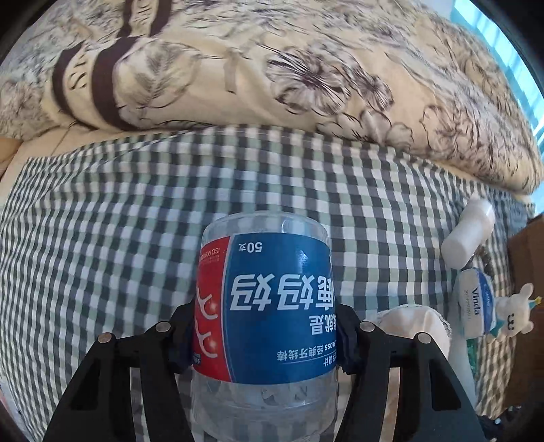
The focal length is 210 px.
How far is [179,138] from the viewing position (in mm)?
156

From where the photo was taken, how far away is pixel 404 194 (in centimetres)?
15.6

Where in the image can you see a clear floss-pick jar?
(265,306)

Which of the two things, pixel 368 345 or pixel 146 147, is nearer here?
pixel 368 345

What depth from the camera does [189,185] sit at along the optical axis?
15.3 cm

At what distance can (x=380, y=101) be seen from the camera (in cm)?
13.6

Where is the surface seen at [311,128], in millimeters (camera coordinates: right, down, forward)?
(40, -88, 158)

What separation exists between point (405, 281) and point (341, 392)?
0.302 ft

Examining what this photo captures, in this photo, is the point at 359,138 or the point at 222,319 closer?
the point at 222,319

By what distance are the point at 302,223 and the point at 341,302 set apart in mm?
74

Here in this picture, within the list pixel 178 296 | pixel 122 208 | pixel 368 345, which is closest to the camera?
pixel 368 345

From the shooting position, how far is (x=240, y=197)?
15.0 cm

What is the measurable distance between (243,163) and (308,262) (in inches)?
4.47

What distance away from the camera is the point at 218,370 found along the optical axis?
5.9 cm

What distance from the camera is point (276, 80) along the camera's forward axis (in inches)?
5.13

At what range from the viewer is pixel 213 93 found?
0.442 ft

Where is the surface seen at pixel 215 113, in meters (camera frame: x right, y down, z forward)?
(-0.040, -0.098, 0.148)

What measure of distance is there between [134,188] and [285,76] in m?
0.15
